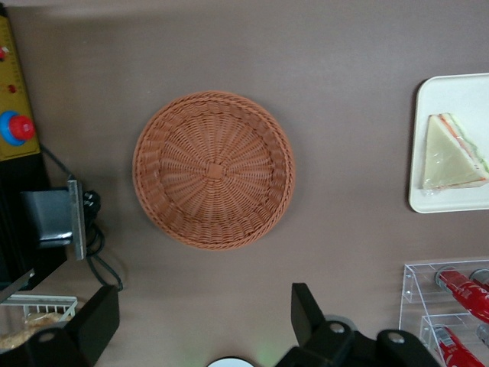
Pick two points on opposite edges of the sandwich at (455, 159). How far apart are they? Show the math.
Actual size ≈ 13.9 cm
Edge pixels: (455, 116), (455, 187)
Size in the image = 187 - 116 = 71 px
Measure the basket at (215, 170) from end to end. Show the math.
Actual size ≈ 29.5 cm
Edge pixels: (133, 170), (294, 170)
Size in the image = 294 - 133 = 161 px
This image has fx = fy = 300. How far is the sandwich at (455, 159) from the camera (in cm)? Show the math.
Distance = focal length × actual size / size in the image = 300 × 13.9 / 71 = 58.7 cm
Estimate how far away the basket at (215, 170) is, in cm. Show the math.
Distance = focal length × actual size / size in the image = 300 × 29.5 / 161 = 55.0 cm
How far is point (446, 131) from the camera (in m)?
0.573
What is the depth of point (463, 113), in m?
0.571
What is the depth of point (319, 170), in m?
0.596
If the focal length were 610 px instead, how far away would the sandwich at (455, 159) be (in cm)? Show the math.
Distance = focal length × actual size / size in the image = 610 × 13.9 / 71 = 119.4 cm
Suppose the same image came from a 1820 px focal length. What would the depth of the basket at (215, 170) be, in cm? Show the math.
Distance = focal length × actual size / size in the image = 1820 × 29.5 / 161 = 333.5 cm
